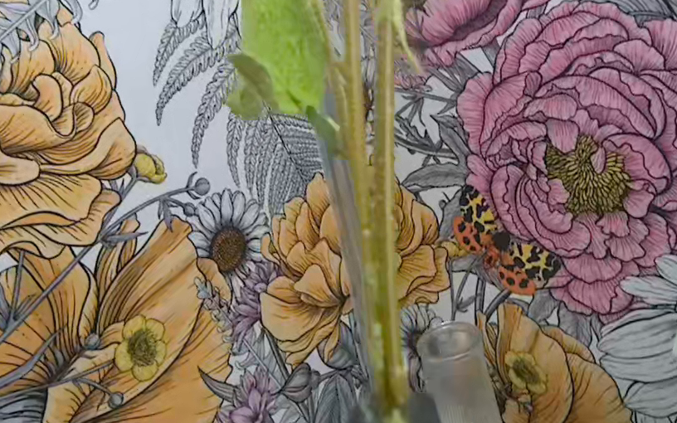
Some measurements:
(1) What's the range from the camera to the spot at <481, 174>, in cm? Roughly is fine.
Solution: About 74 cm from the camera.
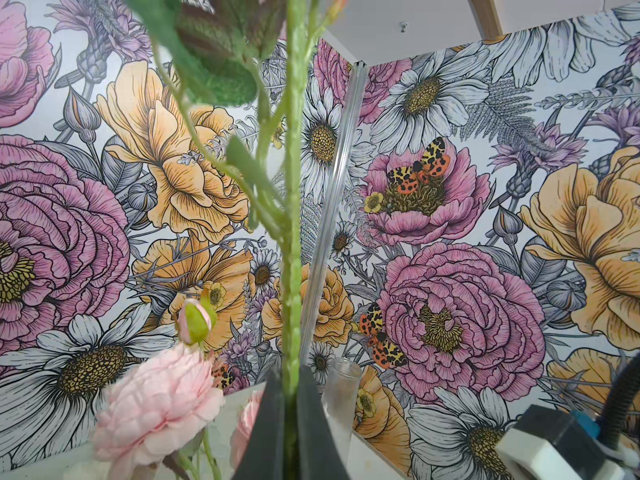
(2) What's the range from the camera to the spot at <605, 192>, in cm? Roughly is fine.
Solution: About 53 cm from the camera.
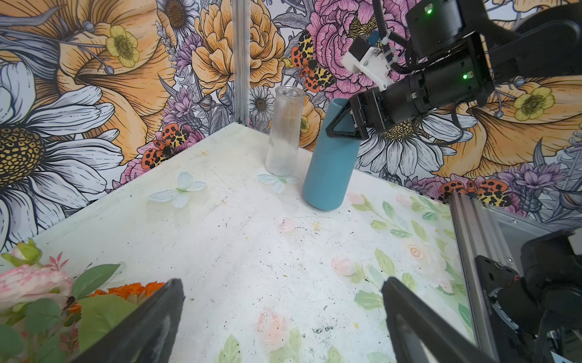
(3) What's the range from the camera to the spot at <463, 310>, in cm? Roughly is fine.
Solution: About 34 cm from the camera.
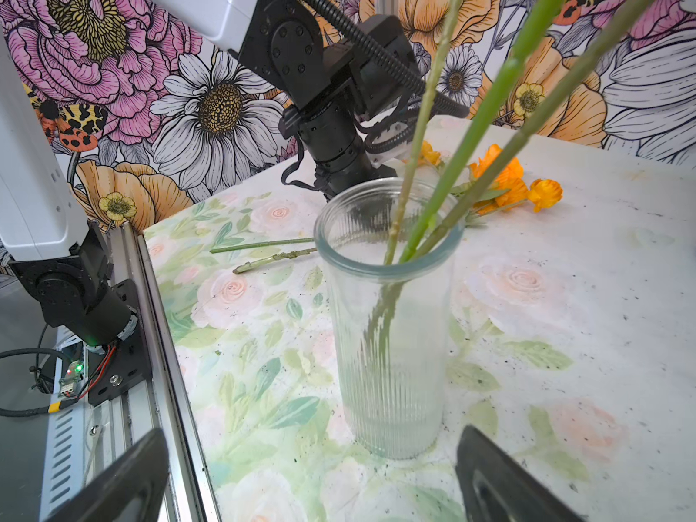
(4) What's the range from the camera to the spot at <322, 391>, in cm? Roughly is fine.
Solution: About 29 cm from the camera.
